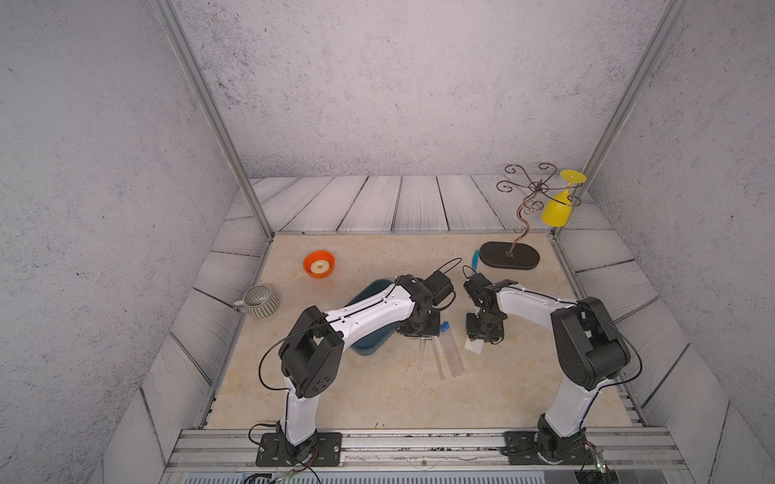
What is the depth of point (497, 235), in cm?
123.7
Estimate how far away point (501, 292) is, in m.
0.685
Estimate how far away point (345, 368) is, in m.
0.886
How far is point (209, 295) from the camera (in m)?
0.883
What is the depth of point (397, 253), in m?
1.172
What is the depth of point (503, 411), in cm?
80.9
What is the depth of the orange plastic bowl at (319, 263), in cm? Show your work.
True span ≈ 10.8 cm
Edges: (308, 274), (330, 252)
Span in the image = sqrt((330 - 308)^2 + (274 - 252)^2) = 31 px
Focal length ≈ 300 px
Distance = focal length * true span / span in the image = 300 * 10.8 / 31 = 104.5 cm
